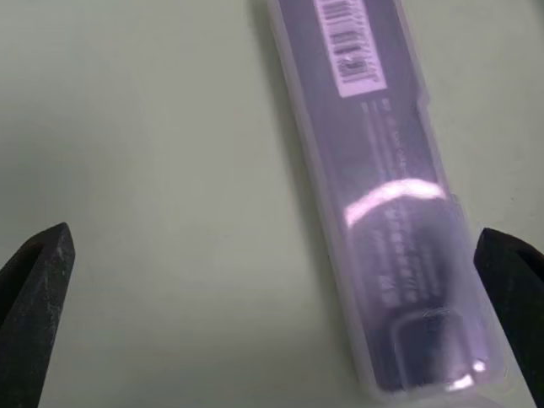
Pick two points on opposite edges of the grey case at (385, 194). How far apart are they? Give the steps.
Physical size ≈ 3.5 cm
Edges: (319, 211), (446, 180)
Apparent size = √((446 − 319)² + (211 − 180)²) = 131 px
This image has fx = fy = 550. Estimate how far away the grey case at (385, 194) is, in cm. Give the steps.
Depth = focal length × physical size ÷ apparent size = 550 × 3.5 ÷ 131 = 14.7 cm
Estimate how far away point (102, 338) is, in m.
0.155
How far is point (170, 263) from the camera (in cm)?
15.8
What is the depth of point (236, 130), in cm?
16.4
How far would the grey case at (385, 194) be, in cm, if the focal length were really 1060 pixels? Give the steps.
Depth = focal length × physical size ÷ apparent size = 1060 × 3.5 ÷ 131 = 28.3 cm
